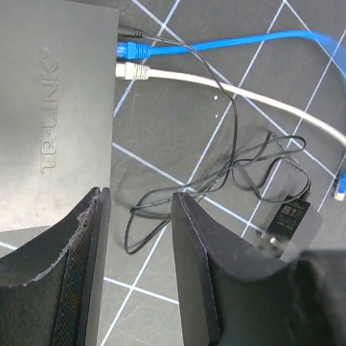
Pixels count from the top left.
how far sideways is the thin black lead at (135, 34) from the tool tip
left by 0.4 centimeters
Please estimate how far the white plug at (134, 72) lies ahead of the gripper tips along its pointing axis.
approx. 15.5 centimeters
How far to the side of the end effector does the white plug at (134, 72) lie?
left by 0.6 centimeters
